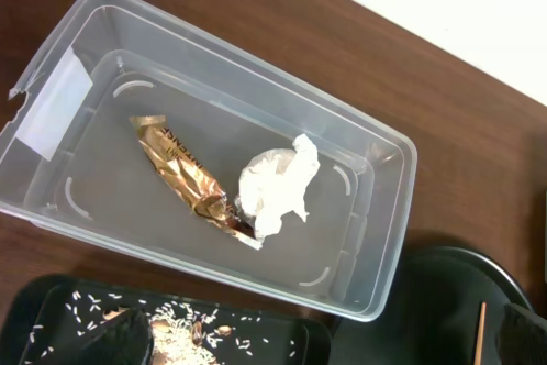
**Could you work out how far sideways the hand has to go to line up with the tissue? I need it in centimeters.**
To be in line with the tissue, the fingertips should slide 4.9 cm left.

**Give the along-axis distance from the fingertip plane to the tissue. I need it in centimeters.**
In the pointing direction, the distance still to close between the jaws and the tissue is 26.5 cm.

